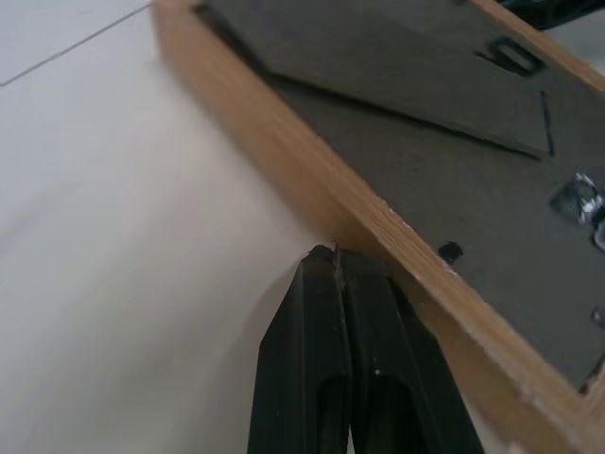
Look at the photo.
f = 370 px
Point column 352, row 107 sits 4.2 in from the camera.
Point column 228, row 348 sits 3.6 in from the camera.
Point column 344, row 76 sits 4.3 in from the camera.
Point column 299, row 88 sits 4.2 in from the camera.
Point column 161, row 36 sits 4.8 in from the camera.
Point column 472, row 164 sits 4.4 in from the camera.
